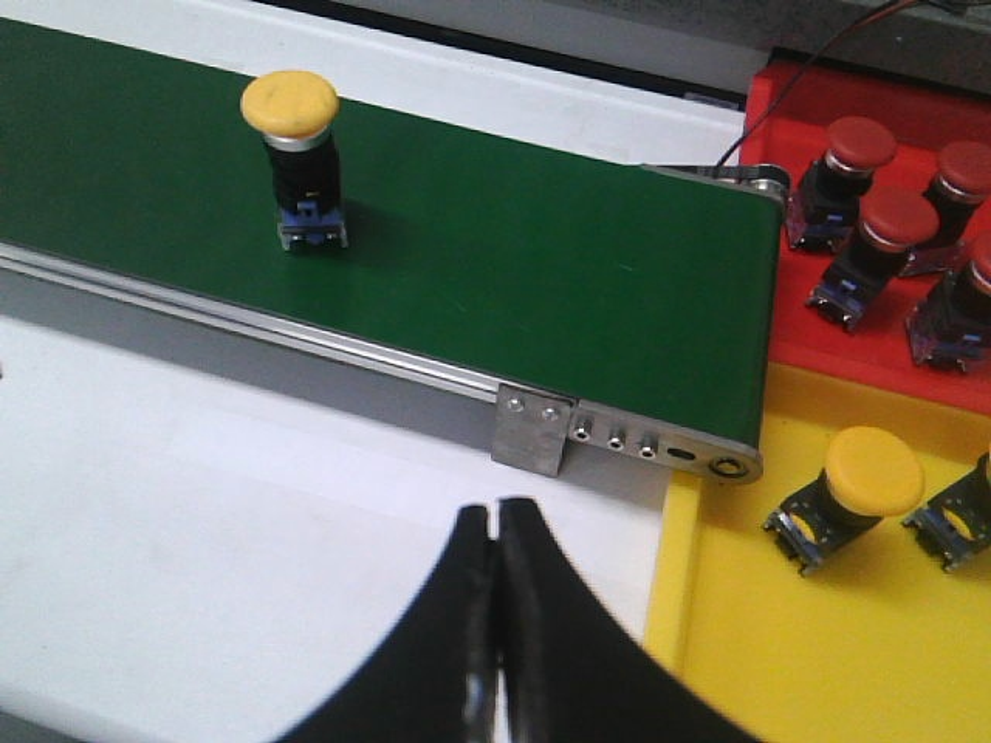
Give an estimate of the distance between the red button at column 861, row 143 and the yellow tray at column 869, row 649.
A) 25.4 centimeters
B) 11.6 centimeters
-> A
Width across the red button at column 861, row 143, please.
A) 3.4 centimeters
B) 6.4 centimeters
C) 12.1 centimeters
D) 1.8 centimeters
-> A
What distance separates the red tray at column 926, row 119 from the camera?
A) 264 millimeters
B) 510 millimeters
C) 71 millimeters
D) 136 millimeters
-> B
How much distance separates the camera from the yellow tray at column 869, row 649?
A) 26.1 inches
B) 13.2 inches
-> B
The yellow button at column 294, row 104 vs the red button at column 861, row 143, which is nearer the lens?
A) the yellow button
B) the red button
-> A
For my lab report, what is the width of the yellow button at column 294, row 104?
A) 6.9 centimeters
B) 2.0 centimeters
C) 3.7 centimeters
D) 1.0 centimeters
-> C
